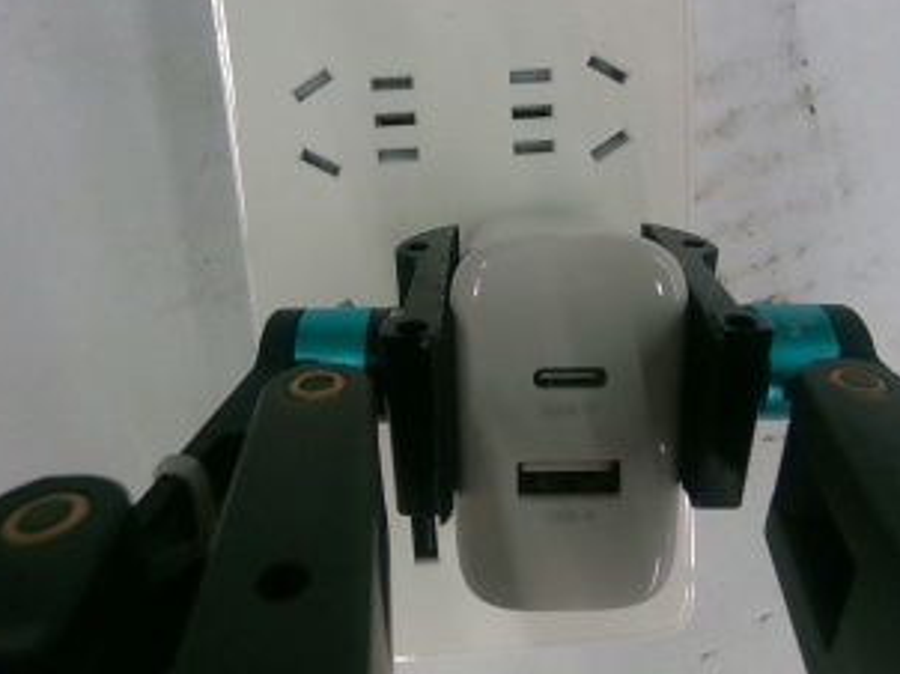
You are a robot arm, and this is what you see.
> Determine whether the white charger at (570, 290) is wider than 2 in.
No
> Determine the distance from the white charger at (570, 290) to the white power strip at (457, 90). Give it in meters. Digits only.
0.049
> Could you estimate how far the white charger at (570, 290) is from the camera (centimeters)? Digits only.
9.0
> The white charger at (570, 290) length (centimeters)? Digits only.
6.0
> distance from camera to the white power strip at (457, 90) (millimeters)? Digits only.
117
